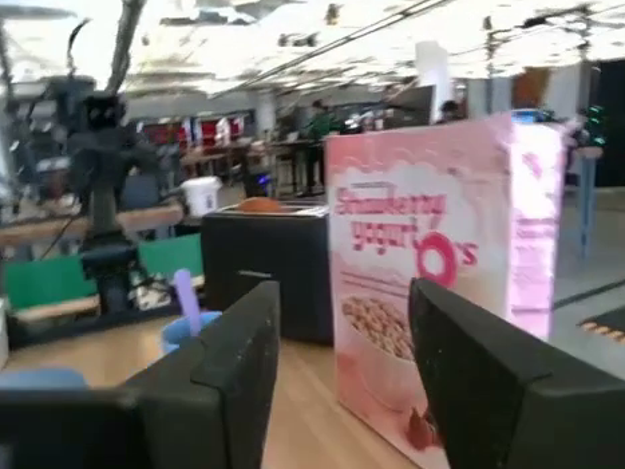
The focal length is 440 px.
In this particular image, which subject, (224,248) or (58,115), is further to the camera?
(224,248)

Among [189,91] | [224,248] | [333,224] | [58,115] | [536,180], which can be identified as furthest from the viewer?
[189,91]

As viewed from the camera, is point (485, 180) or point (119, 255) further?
point (119, 255)

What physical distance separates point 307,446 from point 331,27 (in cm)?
567.4

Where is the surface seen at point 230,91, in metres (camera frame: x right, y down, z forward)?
(-1.013, -1.763, 5.310)

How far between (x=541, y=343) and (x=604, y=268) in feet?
11.83

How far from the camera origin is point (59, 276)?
67.98 inches

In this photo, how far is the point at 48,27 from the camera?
13.794ft

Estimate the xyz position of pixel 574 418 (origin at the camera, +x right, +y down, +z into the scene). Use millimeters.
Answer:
(30, 21, 51)

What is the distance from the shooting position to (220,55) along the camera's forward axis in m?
5.21

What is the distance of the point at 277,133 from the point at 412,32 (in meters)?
2.08

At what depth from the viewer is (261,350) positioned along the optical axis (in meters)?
0.08

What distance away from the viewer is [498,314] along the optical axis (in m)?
0.28

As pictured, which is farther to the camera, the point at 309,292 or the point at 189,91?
the point at 189,91

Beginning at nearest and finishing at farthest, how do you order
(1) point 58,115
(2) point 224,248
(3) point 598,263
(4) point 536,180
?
(4) point 536,180 < (1) point 58,115 < (2) point 224,248 < (3) point 598,263

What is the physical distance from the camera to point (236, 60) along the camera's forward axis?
5253 mm

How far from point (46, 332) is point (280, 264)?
1.313 ft

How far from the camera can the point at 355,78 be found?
5.52 metres

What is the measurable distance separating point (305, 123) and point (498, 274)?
544.5cm

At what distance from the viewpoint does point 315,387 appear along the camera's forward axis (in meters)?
0.50

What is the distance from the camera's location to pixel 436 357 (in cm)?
8.9

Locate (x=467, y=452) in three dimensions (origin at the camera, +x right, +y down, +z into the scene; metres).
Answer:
(0.028, 0.039, 0.078)

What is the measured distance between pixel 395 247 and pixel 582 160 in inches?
136.94
